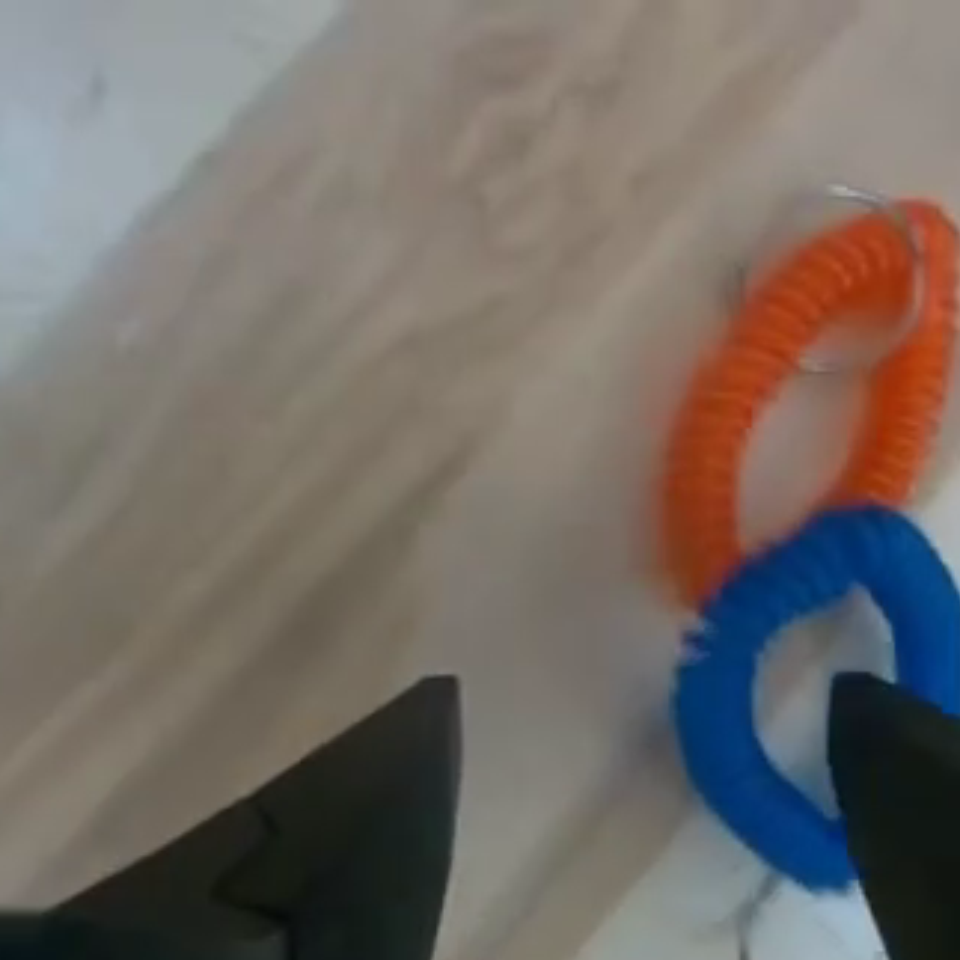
the orange coil near (842, 280) from fingertips, gripper axes = Right by 28mm, then up by 44mm, then forward by 43mm
